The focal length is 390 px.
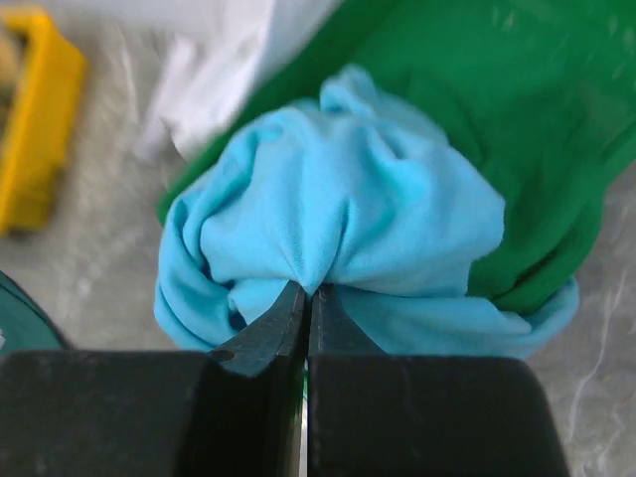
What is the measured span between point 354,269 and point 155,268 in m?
0.33

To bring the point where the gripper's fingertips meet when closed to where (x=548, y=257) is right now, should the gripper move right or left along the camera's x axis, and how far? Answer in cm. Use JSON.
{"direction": "right", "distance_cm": 16.0}

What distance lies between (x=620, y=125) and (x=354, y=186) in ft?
0.91

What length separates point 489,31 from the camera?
0.34 m

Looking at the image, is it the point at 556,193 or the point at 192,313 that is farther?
the point at 556,193

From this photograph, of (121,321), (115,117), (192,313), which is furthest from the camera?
(115,117)

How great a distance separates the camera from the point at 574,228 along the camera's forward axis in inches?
10.69

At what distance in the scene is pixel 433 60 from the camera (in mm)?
347

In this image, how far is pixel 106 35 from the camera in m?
0.47

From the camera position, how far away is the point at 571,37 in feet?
1.03

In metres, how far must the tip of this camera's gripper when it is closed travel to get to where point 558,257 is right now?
0.20

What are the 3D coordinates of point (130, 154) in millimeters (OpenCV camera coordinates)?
(-216, -91, 429)

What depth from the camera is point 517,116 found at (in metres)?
0.31

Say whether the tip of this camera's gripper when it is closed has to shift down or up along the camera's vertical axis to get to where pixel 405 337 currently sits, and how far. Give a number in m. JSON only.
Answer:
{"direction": "down", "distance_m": 0.019}

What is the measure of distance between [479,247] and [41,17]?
51.3 cm

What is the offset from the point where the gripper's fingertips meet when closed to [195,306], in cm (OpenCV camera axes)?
(-4.9, 1.1, 1.2)

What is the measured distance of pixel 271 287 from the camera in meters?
0.14

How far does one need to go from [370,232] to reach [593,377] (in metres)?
0.26

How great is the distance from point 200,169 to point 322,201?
229mm

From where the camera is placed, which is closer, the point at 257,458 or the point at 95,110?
the point at 257,458

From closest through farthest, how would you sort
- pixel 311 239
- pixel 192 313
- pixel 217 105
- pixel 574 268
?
pixel 311 239 < pixel 192 313 < pixel 574 268 < pixel 217 105

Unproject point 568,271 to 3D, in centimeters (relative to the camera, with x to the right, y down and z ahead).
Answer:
(16.6, 2.4, 26.5)

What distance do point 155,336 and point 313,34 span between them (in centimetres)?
31.6

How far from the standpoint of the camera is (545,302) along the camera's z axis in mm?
267

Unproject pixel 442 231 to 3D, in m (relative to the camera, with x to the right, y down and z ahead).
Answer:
(0.041, -0.002, 0.138)

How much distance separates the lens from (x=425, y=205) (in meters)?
0.14

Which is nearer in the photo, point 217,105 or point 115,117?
point 217,105
